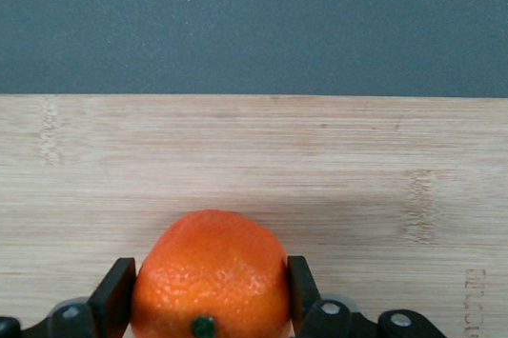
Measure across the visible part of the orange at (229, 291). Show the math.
Physical span ≈ 6.0 cm
Edges: (133, 291), (288, 291)
Span in pixels = 288 - 133 = 155 px
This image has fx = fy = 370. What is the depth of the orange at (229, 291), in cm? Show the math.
Distance = focal length · physical span / span in pixels = 370 · 6.0 / 155 = 14.3 cm
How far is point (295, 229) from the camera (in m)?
0.184
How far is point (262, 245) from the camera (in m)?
0.152
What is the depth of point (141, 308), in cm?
13.8
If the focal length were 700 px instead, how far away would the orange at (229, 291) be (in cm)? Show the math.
Distance = focal length · physical span / span in pixels = 700 · 6.0 / 155 = 27.1 cm
